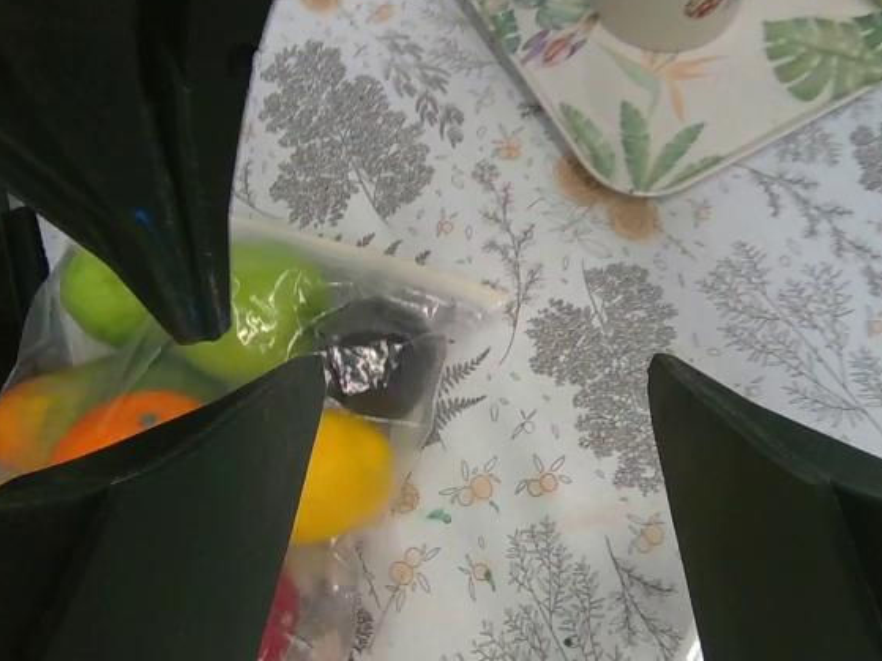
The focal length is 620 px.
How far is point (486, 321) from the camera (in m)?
0.367
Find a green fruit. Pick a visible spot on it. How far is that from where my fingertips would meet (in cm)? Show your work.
Where the fingertips would meet: pixel (483, 369), depth ≈ 14.9 cm
Green fruit: pixel (108, 313), depth ≈ 32.5 cm
Ahead = object depth - fingertip depth = 32.5 - 14.9 = 17.6 cm
Right of the fingertips ≈ -20.0 cm
Down from the fingertips ≈ -0.7 cm
Distance = √(ahead² + right² + down²) = √(17.6² + (-20.0)² + (-0.7)²) = 26.7 cm
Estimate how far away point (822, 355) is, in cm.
35.0
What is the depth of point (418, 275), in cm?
37.8
